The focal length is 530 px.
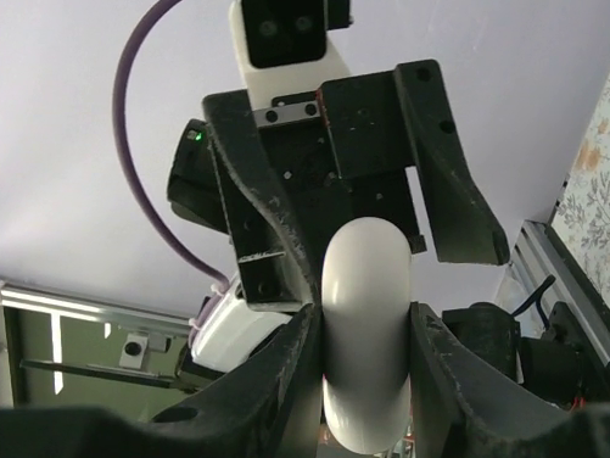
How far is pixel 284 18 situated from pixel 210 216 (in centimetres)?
13.7

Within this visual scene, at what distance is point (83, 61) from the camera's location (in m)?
0.77

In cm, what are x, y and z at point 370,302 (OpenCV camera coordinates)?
(1.7, 1.9, 13.2)

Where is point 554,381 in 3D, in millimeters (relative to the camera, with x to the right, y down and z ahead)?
(241, 148, 478)

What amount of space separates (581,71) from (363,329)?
27.01 inches

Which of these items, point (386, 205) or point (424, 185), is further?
point (386, 205)

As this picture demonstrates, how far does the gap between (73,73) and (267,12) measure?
0.61 meters

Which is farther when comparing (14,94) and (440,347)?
(14,94)

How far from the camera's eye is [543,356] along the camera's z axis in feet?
1.60

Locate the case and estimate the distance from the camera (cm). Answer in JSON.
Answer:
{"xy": [365, 351], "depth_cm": 13.2}

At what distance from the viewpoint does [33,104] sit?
80.6cm

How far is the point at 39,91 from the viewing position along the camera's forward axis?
796 millimetres

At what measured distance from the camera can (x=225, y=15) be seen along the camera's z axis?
713 mm

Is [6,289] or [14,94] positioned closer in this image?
[14,94]

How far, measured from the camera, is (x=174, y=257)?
881 mm

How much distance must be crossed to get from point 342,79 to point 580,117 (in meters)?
0.57

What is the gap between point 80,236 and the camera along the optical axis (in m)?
0.89

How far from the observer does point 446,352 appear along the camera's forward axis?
98 mm
